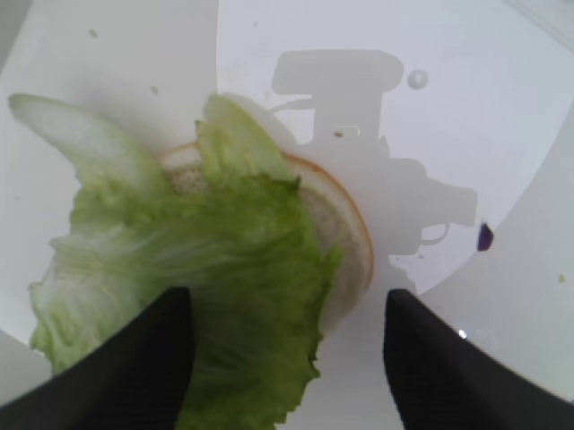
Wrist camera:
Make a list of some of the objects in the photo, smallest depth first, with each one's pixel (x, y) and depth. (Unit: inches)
1. green lettuce leaf: [246, 248]; 4.9 in
2. round bread slice: [337, 220]; 5.4 in
3. dark purple food scrap: [486, 236]; 5.8 in

